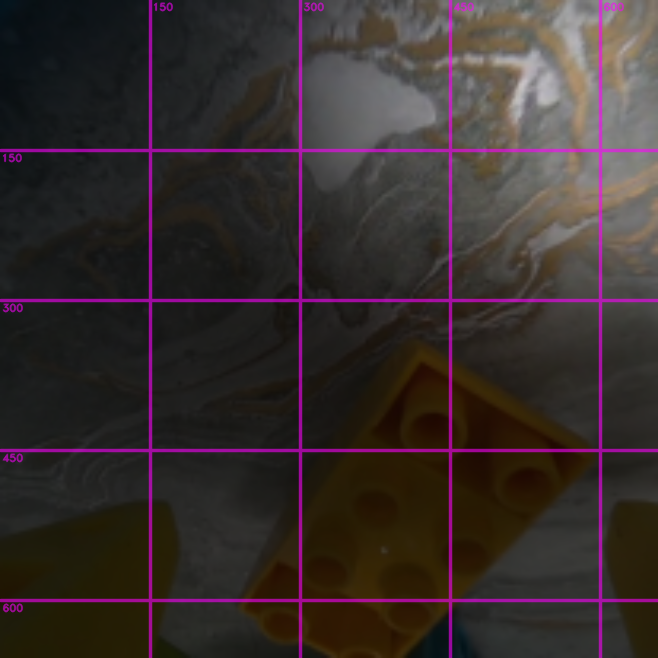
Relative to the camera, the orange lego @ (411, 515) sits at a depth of nine centimetres.
